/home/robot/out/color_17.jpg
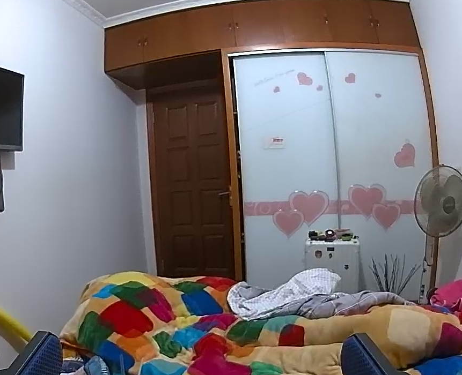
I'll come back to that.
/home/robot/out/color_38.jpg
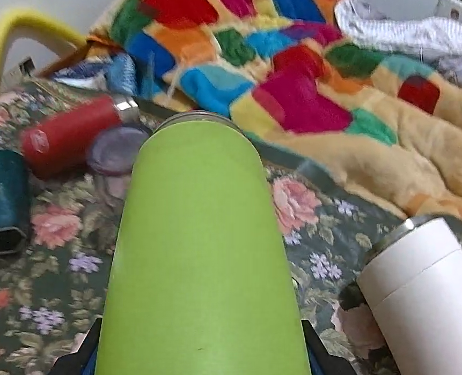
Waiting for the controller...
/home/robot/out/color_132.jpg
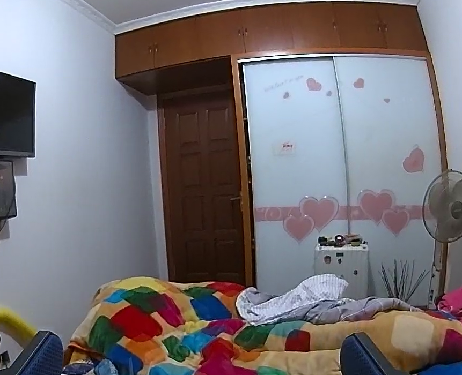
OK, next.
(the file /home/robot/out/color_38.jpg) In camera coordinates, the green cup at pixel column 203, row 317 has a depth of 0.07 m.
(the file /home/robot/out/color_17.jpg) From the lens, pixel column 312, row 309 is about 1.01 m away.
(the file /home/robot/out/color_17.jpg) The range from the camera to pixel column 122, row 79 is 2.87 m.
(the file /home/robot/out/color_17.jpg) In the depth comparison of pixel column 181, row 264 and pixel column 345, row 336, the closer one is pixel column 345, row 336.
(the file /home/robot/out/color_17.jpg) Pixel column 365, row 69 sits 2.30 m from the camera.
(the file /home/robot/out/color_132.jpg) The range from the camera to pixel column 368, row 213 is 2.29 m.
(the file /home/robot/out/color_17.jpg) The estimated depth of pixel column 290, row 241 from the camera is 2.41 m.
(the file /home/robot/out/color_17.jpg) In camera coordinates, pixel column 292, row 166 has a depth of 2.42 m.
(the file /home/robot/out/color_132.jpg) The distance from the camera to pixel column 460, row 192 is 1.65 m.
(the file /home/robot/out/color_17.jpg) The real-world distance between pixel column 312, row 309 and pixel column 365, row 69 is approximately 2.00 m.
